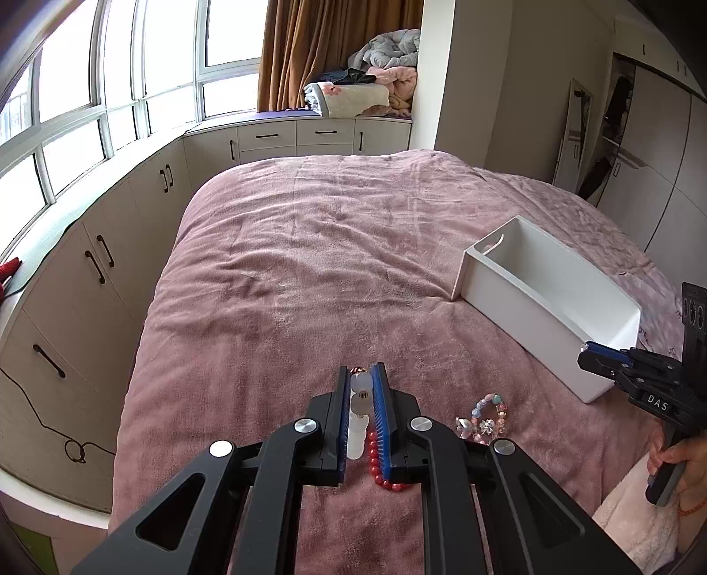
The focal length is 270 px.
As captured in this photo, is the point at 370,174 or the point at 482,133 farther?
the point at 482,133

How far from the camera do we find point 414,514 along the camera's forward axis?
0.672 ft

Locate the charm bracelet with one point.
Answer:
(486,416)

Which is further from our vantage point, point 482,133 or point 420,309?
point 482,133

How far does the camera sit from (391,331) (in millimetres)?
350

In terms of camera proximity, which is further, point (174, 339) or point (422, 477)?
point (174, 339)

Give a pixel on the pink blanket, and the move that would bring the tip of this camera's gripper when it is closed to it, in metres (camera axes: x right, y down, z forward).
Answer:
(332, 248), offset (-0.041, -0.132, 0.326)

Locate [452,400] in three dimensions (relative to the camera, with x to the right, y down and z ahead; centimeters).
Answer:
(11.4, 11.2, 29.4)

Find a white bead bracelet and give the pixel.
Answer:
(358, 416)

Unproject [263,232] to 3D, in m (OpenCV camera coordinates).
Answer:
(-0.171, -0.133, 0.467)

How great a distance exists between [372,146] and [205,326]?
1630 millimetres

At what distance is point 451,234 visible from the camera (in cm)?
51.7

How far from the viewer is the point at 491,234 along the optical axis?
1.231 feet

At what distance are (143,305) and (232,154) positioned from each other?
1041 millimetres

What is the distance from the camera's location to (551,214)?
0.731 meters

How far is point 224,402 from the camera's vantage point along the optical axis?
0.260m

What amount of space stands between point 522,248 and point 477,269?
6.40 inches

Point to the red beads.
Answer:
[374, 461]

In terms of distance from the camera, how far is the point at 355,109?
1.315 meters

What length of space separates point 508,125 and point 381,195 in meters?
1.514

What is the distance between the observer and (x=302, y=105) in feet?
4.980
